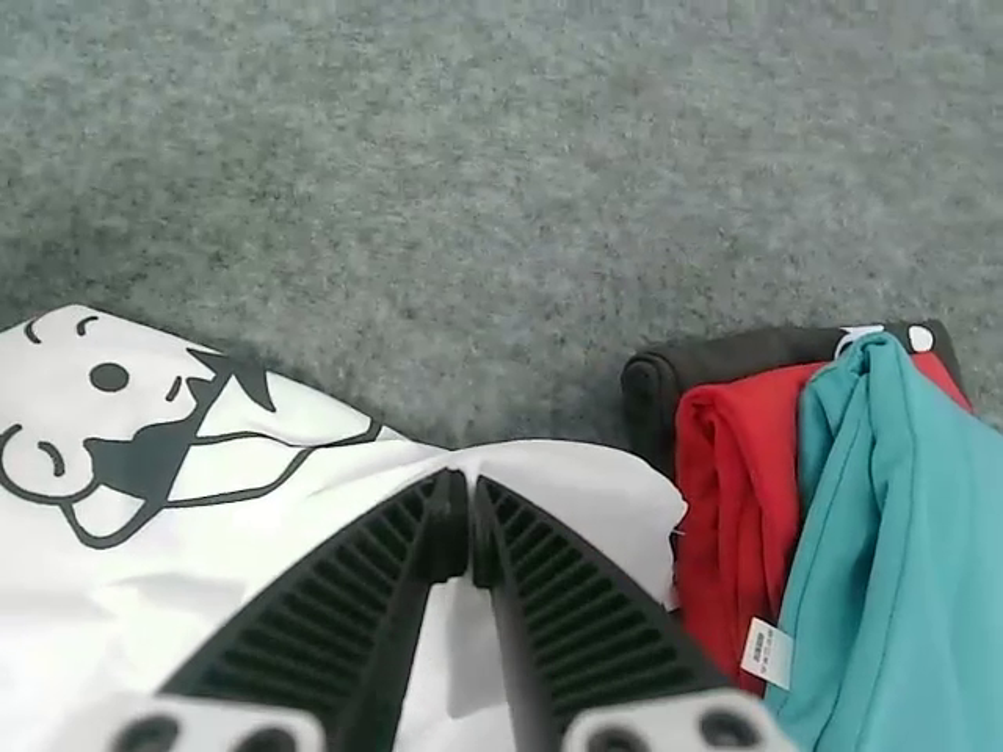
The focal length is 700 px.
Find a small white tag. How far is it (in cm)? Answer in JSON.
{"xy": [768, 646], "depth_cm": 18.7}
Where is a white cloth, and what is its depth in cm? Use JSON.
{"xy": [173, 473], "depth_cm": 20.7}
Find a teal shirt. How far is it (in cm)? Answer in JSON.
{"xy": [894, 599], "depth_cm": 18.4}
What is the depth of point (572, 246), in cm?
29.2
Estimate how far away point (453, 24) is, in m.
0.315
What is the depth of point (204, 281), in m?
0.260
